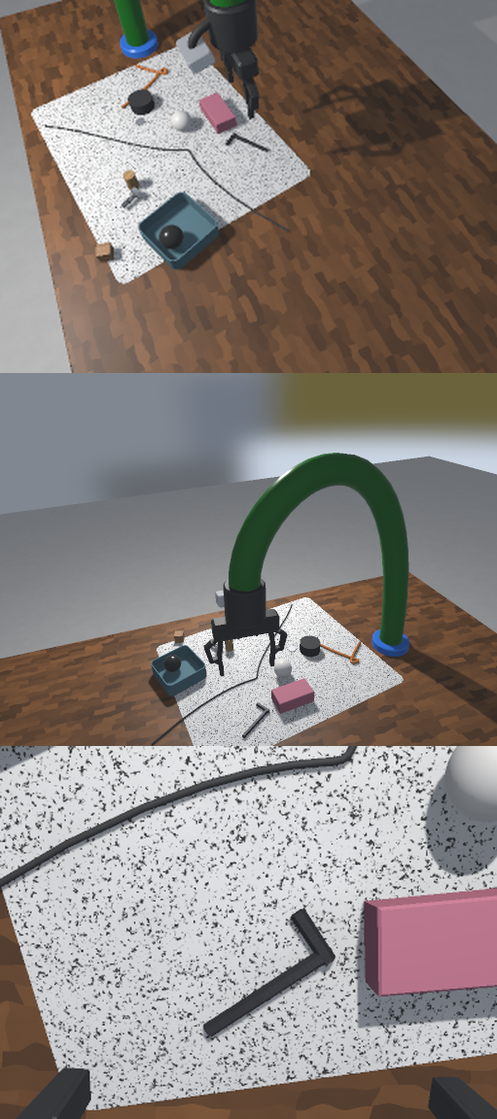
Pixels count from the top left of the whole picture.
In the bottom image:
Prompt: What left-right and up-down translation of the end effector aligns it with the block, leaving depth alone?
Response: Right by 10.1 centimetres and up by 2.2 centimetres

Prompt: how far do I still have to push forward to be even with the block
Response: 10.6 centimetres

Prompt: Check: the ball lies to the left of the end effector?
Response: No

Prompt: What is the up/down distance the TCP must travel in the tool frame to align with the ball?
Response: Up by 9.2 centimetres

